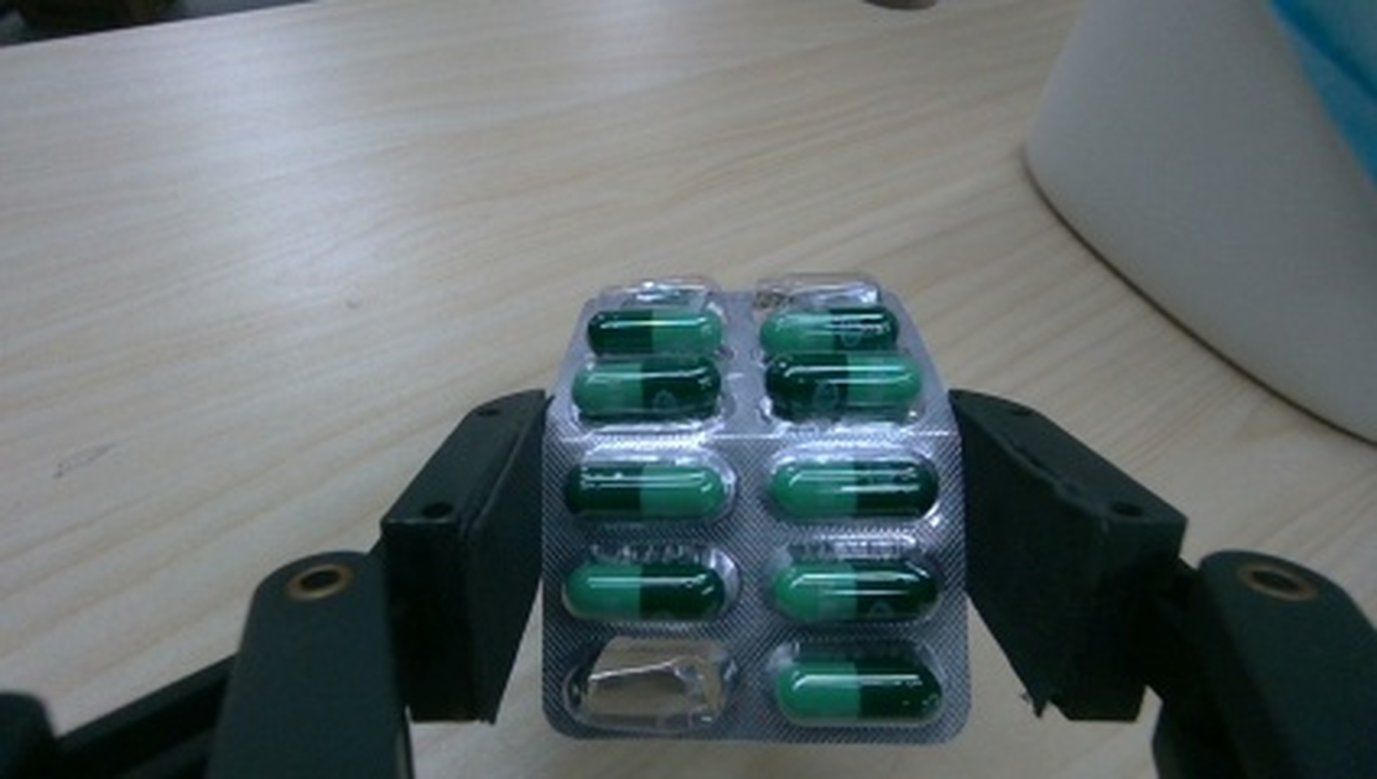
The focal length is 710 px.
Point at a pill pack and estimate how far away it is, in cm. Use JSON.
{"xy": [751, 576], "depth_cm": 8.9}
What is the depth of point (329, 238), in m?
0.207
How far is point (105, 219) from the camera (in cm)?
20.2
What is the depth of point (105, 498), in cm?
15.2
